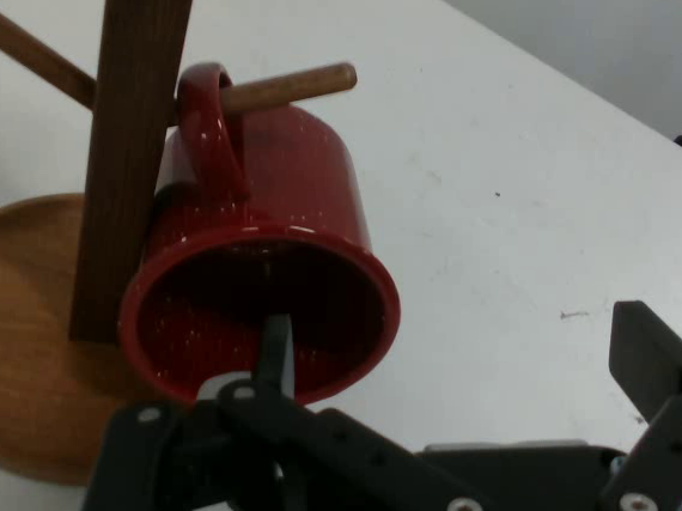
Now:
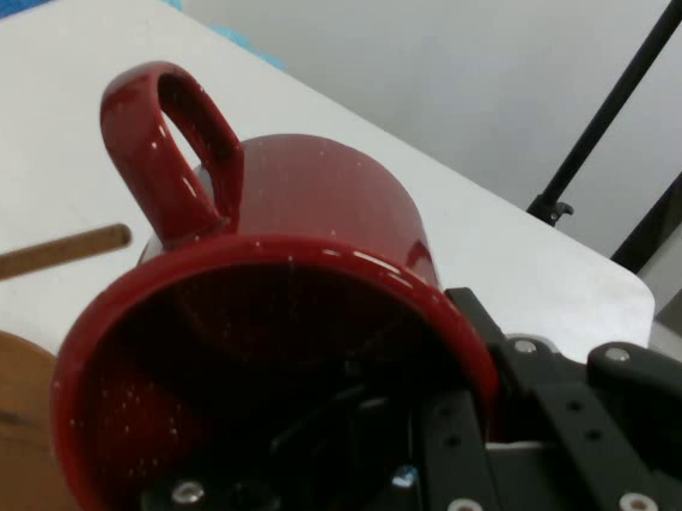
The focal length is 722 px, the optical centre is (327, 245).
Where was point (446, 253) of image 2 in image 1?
[600, 176]
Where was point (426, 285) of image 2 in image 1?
moved
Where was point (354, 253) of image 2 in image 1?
moved
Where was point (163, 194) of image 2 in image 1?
moved
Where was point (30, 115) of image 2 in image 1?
hidden
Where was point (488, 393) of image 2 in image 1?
moved
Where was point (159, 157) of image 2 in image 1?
moved
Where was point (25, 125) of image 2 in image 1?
hidden
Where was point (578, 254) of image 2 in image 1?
out of view
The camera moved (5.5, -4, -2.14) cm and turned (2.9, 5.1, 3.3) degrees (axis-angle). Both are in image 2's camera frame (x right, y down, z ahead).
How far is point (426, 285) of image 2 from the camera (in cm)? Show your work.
Match in image 1: it moved, so can't triangulate
Estimated depth ≈ 13.5 cm
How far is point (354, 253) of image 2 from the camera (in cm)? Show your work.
Match in image 1: it moved, so can't triangulate
Estimated depth ≈ 13.1 cm
